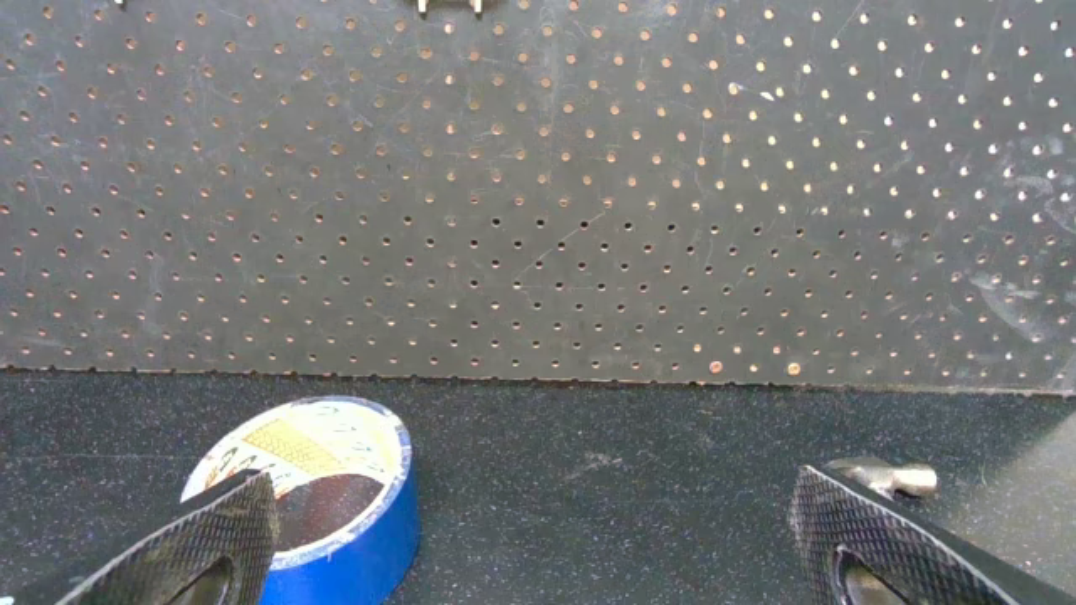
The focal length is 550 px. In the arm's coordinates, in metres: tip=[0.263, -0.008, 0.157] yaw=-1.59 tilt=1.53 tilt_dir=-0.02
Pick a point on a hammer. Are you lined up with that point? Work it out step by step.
Hammer: pixel (888, 479)
Where the gripper would land, going straight down: below the picture
Offset right in the picture ≈ 0.184 m
Offset up in the picture ≈ 0.128 m
Picture right, in the arm's axes = (cos(yaw), sin(yaw)) = (cos(-1.59), sin(-1.59)) = (-0.019, -1.000)
Picture up, in the arm's axes = (-sin(yaw), cos(yaw)) = (1.000, -0.019)
Move = offset right × picture right + offset up × picture up = 0.184 × (-0.019, -1.000) + 0.128 × (1.000, -0.019) = (0.125, -0.186) m
New position = tip + move = (0.263, -0.008) + (0.125, -0.186) = (0.388, -0.194) m
Distance to move = √(0.125² + (-0.186)²) = 0.224 m
Lined up (within 0.02 m)? 0.224 ≥ 0.02, so no
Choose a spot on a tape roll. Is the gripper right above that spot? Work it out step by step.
Tape roll: pixel (328, 471)
Where the gripper would land, going straight down: below the picture
Offset right in the picture ≈ -0.104 m
Offset up in the picture ≈ 0.129 m
Picture right, in the arm's axes = (cos(yaw), sin(yaw)) = (cos(-1.59), sin(-1.59)) = (-0.019, -1.000)
Picture up, in the arm's axes = (-sin(yaw), cos(yaw)) = (1.000, -0.019)
Move = offset right × picture right + offset up × picture up = -0.104 × (-0.019, -1.000) + 0.129 × (1.000, -0.019) = (0.131, 0.102) m
New position = tip + move = (0.263, -0.008) + (0.131, 0.102) = (0.394, 0.094) m
Distance to move = √(0.131² + 0.102²) = 0.166 m
Lined up (within 0.02 m)? 0.166 ≥ 0.02, so no
